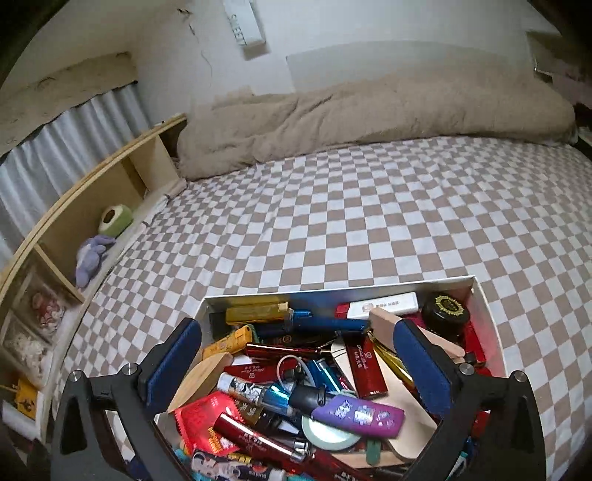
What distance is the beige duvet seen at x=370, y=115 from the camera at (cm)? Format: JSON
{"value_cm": 66.3}

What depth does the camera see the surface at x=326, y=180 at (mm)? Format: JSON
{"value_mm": 584}

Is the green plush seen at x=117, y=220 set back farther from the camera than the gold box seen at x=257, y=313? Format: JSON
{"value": true}

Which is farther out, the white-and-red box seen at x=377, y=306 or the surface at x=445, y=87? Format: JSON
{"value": "surface at x=445, y=87"}

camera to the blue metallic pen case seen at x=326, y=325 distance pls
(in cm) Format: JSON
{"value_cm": 19.9}

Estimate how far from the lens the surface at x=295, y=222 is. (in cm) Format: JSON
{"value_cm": 49.7}

